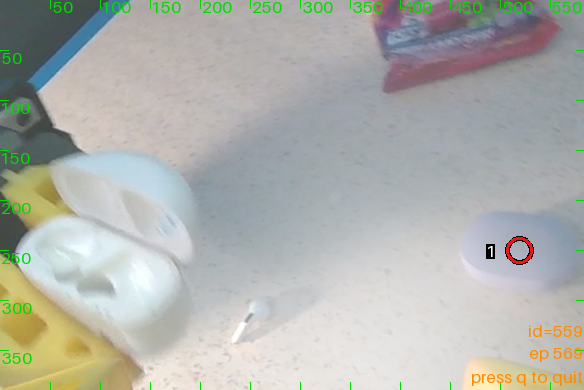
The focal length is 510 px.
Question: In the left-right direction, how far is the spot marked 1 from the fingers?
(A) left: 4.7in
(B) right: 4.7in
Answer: B

